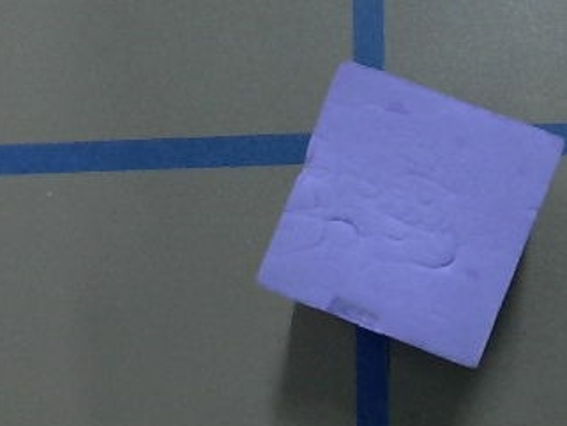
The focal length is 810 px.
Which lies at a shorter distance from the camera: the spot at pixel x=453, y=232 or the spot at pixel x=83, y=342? spot at pixel x=453, y=232
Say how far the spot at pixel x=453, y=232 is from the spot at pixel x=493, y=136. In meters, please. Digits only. 0.025
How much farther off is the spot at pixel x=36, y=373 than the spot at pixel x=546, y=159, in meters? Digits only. 0.076
